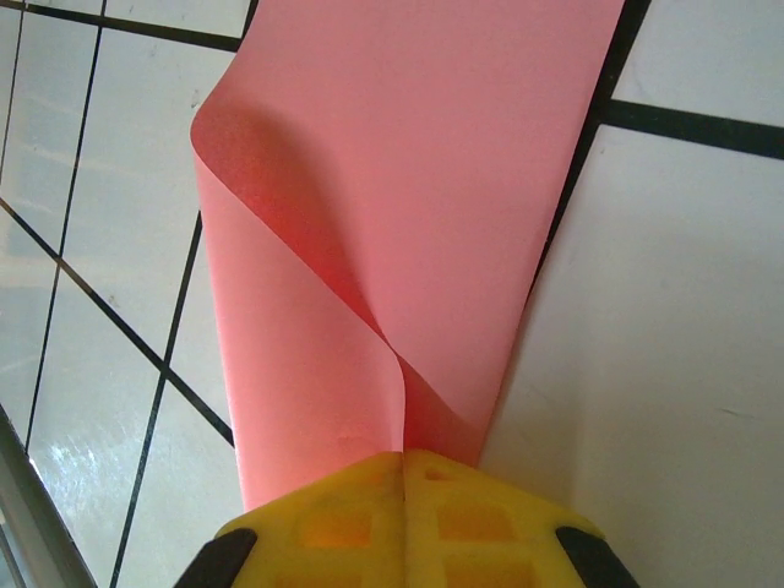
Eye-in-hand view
Measure the gap from the fingertips to the pink-red paper sheet @ (417, 184). 0.057 meters
